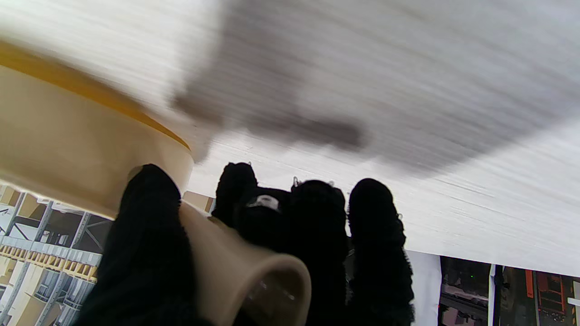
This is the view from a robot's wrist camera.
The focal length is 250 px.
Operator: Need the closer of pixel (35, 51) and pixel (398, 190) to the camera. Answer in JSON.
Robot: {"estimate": "pixel (35, 51)"}
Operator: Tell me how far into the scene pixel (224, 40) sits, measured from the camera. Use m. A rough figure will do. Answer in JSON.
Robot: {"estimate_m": 0.07}
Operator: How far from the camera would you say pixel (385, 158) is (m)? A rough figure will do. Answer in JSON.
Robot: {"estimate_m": 0.12}
